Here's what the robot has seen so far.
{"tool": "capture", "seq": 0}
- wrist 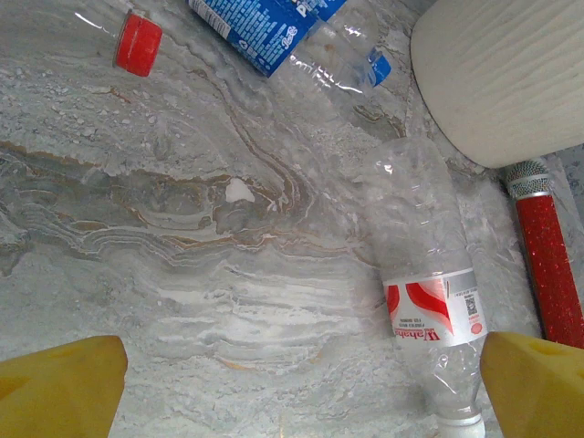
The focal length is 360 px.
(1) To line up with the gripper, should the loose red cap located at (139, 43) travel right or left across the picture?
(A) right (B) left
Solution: A
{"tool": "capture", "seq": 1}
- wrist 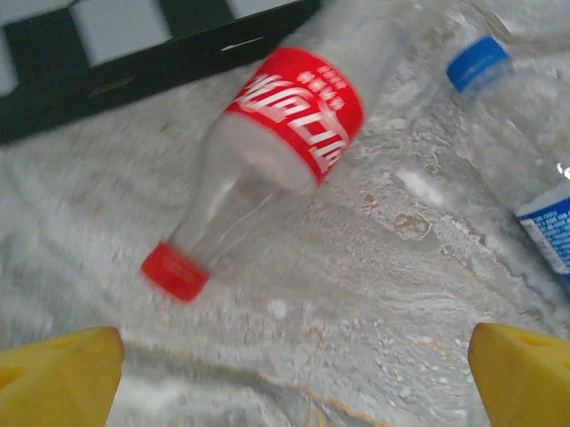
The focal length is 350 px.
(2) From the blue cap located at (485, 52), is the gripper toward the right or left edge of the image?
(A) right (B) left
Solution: B
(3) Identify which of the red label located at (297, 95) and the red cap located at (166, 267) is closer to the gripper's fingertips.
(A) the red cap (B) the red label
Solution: A
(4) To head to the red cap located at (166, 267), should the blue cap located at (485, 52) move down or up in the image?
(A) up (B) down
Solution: B
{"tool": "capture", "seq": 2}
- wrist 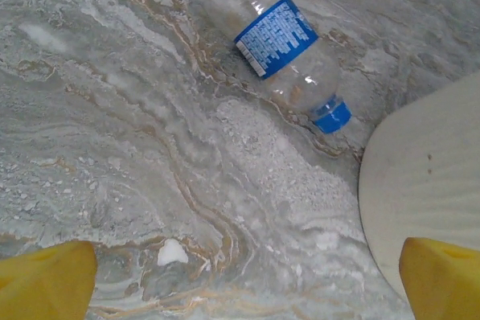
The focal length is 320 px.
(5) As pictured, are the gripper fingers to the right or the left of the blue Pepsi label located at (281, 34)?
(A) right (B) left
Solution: B
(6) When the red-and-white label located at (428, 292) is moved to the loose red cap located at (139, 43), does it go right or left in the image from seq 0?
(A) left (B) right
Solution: A
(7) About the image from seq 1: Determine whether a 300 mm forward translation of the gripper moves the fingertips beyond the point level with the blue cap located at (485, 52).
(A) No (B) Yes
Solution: B
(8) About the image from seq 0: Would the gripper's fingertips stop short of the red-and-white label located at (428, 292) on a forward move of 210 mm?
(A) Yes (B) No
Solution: B
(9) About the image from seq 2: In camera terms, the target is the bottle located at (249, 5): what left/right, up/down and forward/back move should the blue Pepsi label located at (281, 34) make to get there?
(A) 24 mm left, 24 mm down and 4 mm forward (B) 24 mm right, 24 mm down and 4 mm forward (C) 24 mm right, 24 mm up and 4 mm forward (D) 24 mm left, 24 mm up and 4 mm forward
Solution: D
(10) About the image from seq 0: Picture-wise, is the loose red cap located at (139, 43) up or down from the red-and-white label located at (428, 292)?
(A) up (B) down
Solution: A
